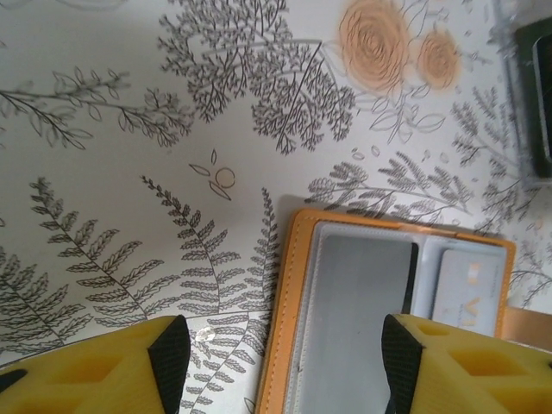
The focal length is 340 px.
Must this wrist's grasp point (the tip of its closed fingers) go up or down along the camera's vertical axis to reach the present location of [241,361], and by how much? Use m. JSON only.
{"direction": "down", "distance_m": 0.026}

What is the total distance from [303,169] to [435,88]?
8.7 centimetres

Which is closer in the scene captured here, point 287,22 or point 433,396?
point 433,396

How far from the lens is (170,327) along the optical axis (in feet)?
0.265

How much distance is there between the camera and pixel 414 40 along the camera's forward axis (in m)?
0.158

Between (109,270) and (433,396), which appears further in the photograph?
(109,270)

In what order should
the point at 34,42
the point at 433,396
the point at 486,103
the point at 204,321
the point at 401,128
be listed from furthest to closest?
the point at 486,103 → the point at 401,128 → the point at 204,321 → the point at 34,42 → the point at 433,396

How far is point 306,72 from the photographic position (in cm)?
13.3

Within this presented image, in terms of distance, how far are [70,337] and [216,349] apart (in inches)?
1.94

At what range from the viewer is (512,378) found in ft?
0.190

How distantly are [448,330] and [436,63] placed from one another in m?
0.140

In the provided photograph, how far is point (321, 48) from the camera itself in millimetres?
136

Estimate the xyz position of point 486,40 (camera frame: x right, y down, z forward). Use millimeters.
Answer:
(114, -91, 182)

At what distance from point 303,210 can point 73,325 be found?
0.284ft

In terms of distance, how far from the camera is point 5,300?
95 mm

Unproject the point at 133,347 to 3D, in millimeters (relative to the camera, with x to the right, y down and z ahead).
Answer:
(-31, 30, 71)

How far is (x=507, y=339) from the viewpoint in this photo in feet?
0.695

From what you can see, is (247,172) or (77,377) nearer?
(77,377)

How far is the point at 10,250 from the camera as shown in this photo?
0.311 ft

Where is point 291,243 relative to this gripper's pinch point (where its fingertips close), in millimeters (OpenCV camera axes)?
(3, -21, 36)

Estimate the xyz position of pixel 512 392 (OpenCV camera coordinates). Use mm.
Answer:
(39, 31, 56)

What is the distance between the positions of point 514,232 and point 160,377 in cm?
22.5

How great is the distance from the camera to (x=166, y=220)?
0.114 meters

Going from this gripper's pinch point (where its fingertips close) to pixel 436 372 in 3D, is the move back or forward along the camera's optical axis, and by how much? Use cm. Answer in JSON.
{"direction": "back", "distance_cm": 3.2}

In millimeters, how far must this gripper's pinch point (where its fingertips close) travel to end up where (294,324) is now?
41

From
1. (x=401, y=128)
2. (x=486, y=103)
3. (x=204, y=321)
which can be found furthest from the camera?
(x=486, y=103)

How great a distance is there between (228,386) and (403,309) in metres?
0.084
